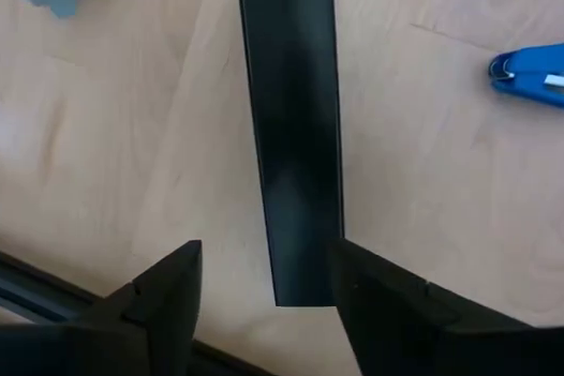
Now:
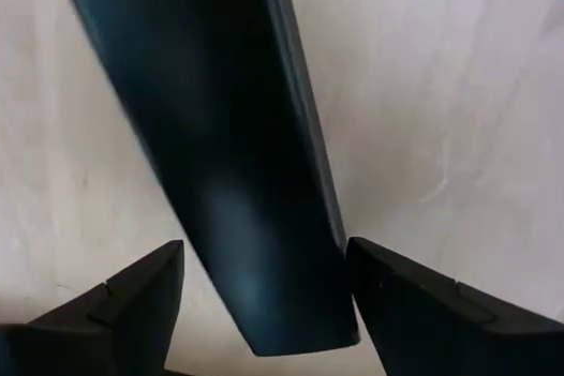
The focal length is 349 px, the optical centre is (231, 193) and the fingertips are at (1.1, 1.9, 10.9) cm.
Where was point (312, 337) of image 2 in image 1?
[315, 295]
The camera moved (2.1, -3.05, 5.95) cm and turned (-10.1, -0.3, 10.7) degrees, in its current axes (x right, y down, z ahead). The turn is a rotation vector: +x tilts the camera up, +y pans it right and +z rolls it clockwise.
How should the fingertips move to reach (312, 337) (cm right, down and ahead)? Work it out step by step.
Match in image 1: (315, 295)
Lens distortion: small
Without the rotation = (315, 295) rotated by (10.1, 0.3, -10.7) degrees = (326, 215)
Shift in y = 215 - 337 = -122 px
Pixels from centre = 215 - 193 = 22 px
Depth = (focal length · move down - pixels from centre · move ahead) / shift = (349 · (-3.05) - 22 · 5.95) / (-122) = (-1064.45 - 130.9) / (-122) = -1195.35 / (-122) = 9.8 cm
Right of the camera = (x - centre x) · depth / focal length = (312 - 231) · 9.8 / 349 = 2.3 cm
Down from the camera = (y - centre y) · depth / focal length = (337 - 193) · 9.8 / 349 = 4.0 cm
From the fingertips = (right, down, depth) - fingertips = (2.3, 4.0, 9.8) - (1.1, 1.9, 10.9) = (1.2, 2.1, -1.1) cm
Between the fingers? maybe
